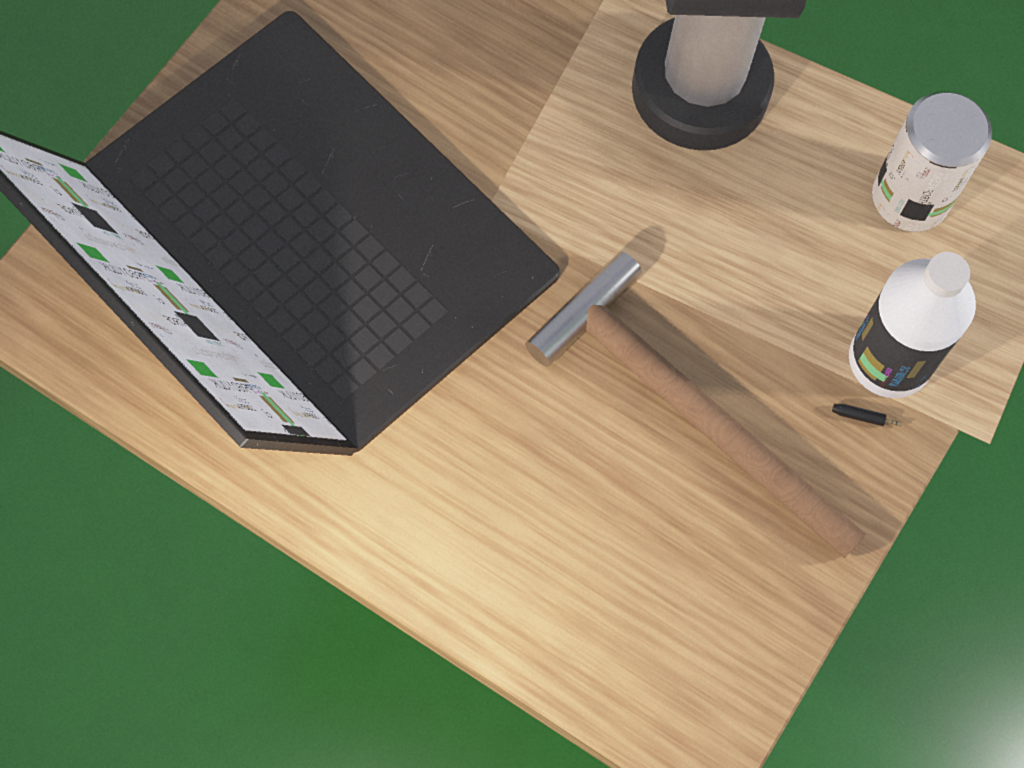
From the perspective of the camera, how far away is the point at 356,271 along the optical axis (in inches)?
53.36

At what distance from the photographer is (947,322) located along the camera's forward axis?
4.023 ft

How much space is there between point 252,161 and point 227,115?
4.8cm

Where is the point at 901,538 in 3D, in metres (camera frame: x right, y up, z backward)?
(0.510, -0.202, -2.210)

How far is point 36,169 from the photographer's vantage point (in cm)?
124.8

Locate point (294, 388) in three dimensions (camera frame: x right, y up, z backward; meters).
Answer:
(-0.168, -0.003, -1.302)

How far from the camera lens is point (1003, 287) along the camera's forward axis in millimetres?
1384

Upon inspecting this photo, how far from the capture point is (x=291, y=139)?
1.395 metres

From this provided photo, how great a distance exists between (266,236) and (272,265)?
1.04 inches

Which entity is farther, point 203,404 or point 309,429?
point 309,429

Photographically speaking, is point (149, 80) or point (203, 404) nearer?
point (203, 404)

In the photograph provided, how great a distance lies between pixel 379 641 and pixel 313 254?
35.04 inches

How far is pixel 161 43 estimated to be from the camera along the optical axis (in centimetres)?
243.3

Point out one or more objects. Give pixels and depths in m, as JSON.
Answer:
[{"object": "hammer", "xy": [685, 397], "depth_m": 1.313}, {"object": "can", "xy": [931, 160], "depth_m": 1.289}]

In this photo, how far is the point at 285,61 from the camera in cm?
142.1

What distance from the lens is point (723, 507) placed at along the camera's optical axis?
130.9 centimetres

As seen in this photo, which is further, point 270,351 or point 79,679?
point 79,679

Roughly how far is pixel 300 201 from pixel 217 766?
3.130 feet
